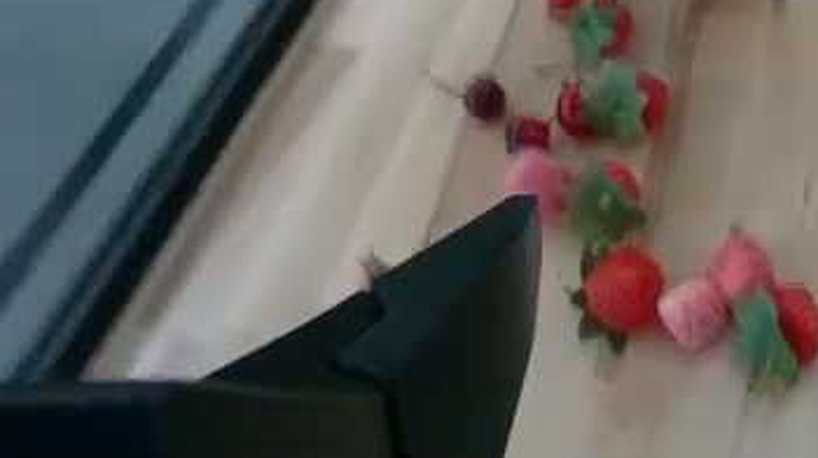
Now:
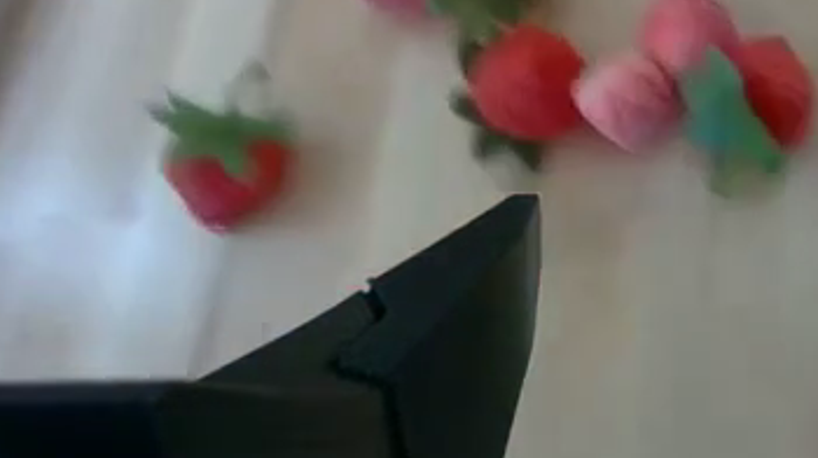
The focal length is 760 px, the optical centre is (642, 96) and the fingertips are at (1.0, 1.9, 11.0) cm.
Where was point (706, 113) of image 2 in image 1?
[750, 331]
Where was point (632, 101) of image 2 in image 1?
[698, 313]
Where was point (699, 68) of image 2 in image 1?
[748, 299]
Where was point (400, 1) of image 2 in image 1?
[546, 217]
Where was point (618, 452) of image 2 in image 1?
out of view
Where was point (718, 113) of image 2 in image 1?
[759, 332]
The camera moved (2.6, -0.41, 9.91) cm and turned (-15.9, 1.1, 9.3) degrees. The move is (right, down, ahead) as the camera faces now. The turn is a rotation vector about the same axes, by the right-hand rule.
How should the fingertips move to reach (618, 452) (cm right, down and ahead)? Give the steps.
Match in image 1: out of view, so can't triangulate
Estimated depth ~ 19.6 cm
Right of the camera = (x - centre x) * depth / focal length = (618 - 642) * 19.6 / 760 = -0.6 cm
Down from the camera = (y - centre y) * depth / focal length = (452 - 96) * 19.6 / 760 = 9.2 cm
From the fingertips = (right, down, depth) - fingertips = (-0.6, 9.2, 19.6) - (1.0, 1.9, 11.0) = (-1.6, 7.3, 8.6) cm
Between the fingers? no
